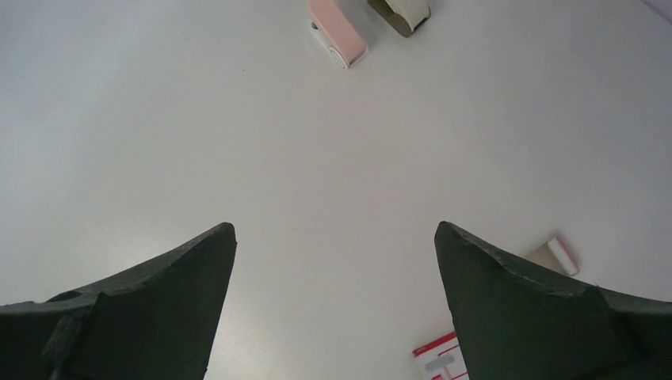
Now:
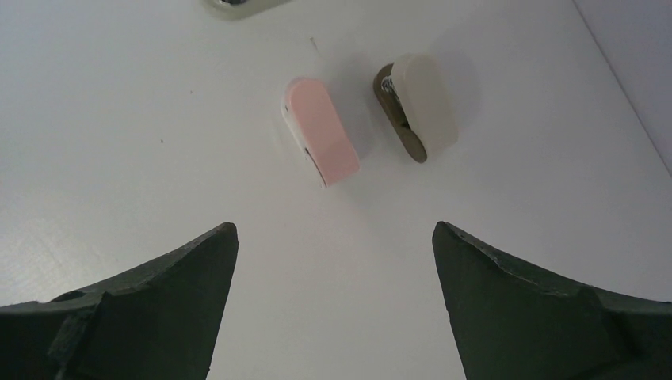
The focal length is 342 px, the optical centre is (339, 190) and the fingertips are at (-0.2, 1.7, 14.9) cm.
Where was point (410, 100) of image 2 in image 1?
out of view
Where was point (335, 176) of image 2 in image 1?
[349, 54]
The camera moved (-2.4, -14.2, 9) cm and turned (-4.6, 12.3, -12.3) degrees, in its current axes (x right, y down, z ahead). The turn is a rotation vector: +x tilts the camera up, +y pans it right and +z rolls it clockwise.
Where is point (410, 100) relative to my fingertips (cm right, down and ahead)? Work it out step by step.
Same point in image 1: out of view, so can't triangulate
Depth by eye ≈ 19.0 cm
Right of the camera = (x - centre x) * depth / focal length = (410 - 339) * 19.0 / 342 = 3.9 cm
Down from the camera = (y - centre y) * depth / focal length = (100 - 190) * 19.0 / 342 = -5.0 cm
From the fingertips = (right, down, depth) - fingertips = (3.9, -5.0, 19.0) - (-0.2, 1.7, 14.9) = (4.1, -6.7, 4.1) cm
Would the fingertips close on that exact spot? no
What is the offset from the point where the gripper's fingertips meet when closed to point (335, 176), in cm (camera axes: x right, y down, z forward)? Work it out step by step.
Same point in image 1: (349, 54)
Lens distortion: small
With the camera's turn undone = (349, 54) rotated by (4.6, -12.3, 12.3) degrees = (308, 18)
Disparity in y = 18 - 176 = -158 px
Pixels from centre = 18 - 190 = -172 px
Depth = (focal length * move down - pixels from centre * move ahead) / disparity = (342 * (-14.2) - (-172) * 9) / (-158) = (-4856.4 - (-1548)) / (-158) = -3308.4 / (-158) = 20.9 cm
Right of the camera = (x - centre x) * depth / focal length = (335 - 339) * 20.9 / 342 = -0.2 cm
Down from the camera = (y - centre y) * depth / focal length = (176 - 190) * 20.9 / 342 = -0.9 cm
From the fingertips = (right, down, depth) - fingertips = (-0.2, -0.9, 20.9) - (-0.2, 1.7, 14.9) = (0.0, -2.6, 6.0) cm
Would the fingertips close on that exact spot? no
